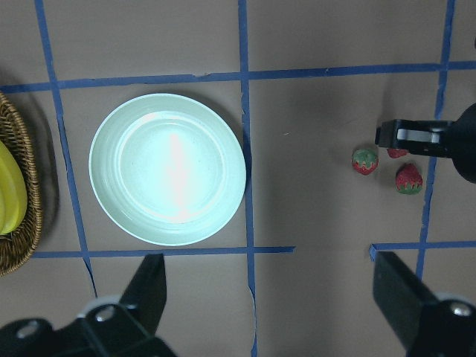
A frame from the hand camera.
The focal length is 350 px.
Operator: What advance is still needed to bring the fingertips level with the mint-green plate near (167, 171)?
[A] 20.7 cm
[B] 29.9 cm
Robot: [B] 29.9 cm
Operator: Should the hand be moved left or right to match up with the mint-green plate?
[A] left
[B] right
Robot: [A] left
